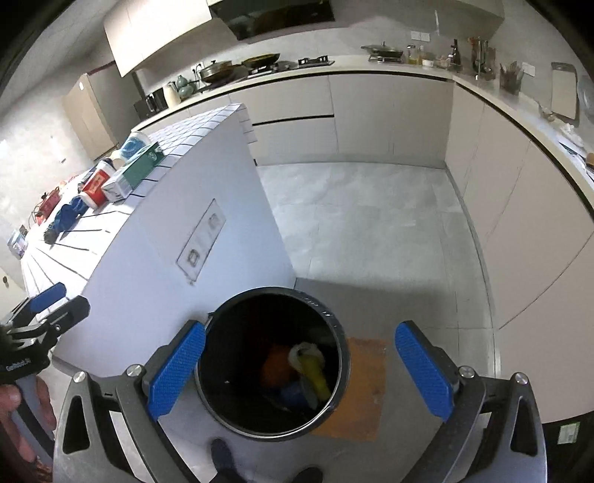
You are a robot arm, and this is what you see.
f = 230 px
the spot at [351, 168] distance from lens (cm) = 164.5
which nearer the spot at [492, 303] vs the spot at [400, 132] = spot at [492, 303]
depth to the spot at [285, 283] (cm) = 101.8
